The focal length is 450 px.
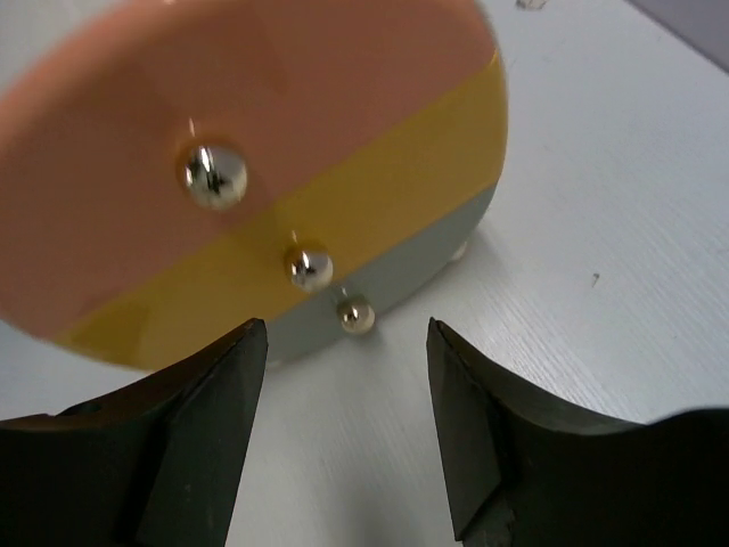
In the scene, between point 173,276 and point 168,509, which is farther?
point 173,276

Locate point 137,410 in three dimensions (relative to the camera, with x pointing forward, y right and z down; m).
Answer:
(0.074, -0.038, 0.022)

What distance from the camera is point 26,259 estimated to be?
0.463ft

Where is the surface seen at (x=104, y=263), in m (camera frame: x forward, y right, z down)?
(0.158, -0.093, -0.006)

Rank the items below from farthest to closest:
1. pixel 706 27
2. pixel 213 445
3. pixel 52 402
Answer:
1. pixel 52 402
2. pixel 706 27
3. pixel 213 445

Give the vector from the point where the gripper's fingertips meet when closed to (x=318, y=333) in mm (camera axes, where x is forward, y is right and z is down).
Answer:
(144, -24, 18)

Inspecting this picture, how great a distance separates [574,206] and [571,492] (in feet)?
0.993

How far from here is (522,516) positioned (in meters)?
0.067

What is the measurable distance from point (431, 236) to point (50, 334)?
18.5 centimetres

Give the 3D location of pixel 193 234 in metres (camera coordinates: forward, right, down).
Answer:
(0.164, -0.063, -0.017)

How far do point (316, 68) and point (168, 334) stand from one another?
146mm

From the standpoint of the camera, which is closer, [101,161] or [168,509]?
[168,509]

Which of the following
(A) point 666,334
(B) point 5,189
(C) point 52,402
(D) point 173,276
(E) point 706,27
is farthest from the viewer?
(C) point 52,402

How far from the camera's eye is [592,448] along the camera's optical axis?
0.044m

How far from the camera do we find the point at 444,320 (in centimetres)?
31.5

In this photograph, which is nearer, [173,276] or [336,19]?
[336,19]

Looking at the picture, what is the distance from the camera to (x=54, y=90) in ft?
0.358

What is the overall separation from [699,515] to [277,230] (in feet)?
0.547

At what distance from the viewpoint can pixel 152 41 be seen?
0.107m

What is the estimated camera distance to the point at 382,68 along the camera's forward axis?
5.45 inches

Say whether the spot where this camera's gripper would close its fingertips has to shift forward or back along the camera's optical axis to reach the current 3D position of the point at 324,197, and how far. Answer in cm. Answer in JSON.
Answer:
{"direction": "forward", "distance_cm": 3.1}

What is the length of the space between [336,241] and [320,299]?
0.052m

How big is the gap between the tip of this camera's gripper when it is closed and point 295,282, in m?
0.061

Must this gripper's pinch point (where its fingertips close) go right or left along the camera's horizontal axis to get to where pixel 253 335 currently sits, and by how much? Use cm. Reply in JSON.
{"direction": "left", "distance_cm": 2.7}

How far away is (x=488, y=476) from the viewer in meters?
0.079

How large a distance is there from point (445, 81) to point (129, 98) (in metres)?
0.101

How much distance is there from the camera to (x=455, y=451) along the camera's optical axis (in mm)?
109
